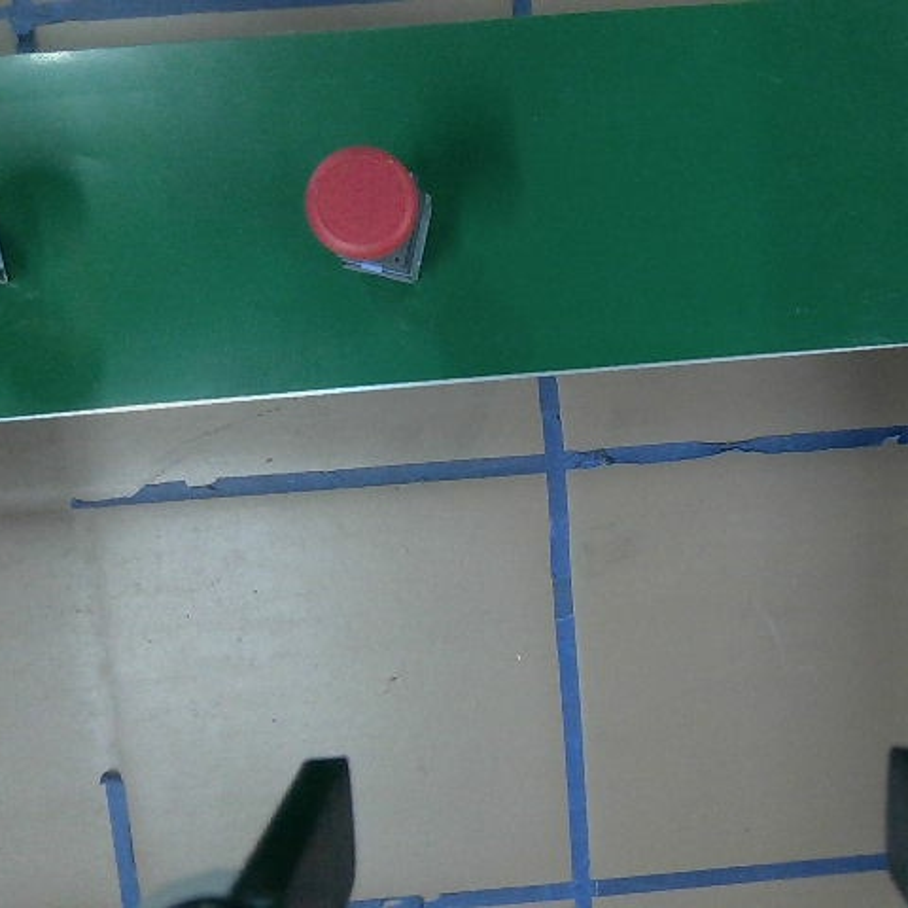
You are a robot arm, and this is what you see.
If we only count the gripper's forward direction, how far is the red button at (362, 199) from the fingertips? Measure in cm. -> 16.7 centimeters
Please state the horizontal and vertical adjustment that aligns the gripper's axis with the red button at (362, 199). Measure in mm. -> 79 millimeters left, 130 millimeters up
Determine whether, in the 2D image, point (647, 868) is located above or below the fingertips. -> below
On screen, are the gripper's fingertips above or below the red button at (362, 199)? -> below
